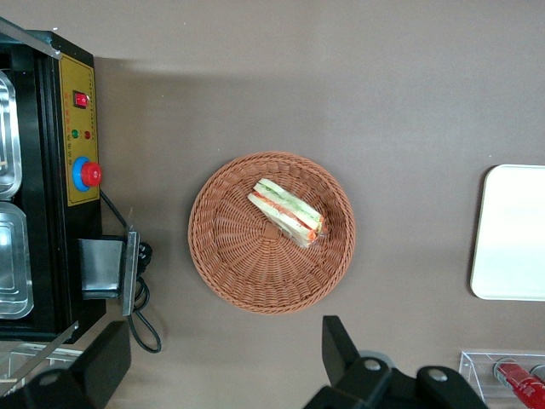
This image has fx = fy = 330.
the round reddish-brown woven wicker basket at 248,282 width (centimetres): 29.0
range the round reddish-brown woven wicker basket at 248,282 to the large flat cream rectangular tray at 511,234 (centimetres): 51.6
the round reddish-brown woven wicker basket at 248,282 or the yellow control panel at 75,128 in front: yellow control panel
